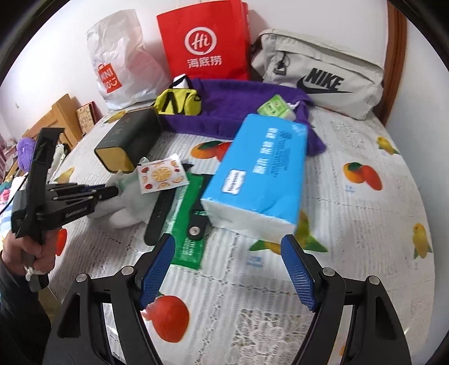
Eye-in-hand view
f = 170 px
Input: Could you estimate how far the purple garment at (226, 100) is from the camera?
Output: 37.8 centimetres
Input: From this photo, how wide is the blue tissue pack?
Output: 8.3 centimetres
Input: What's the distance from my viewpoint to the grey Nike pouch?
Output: 27.7 centimetres
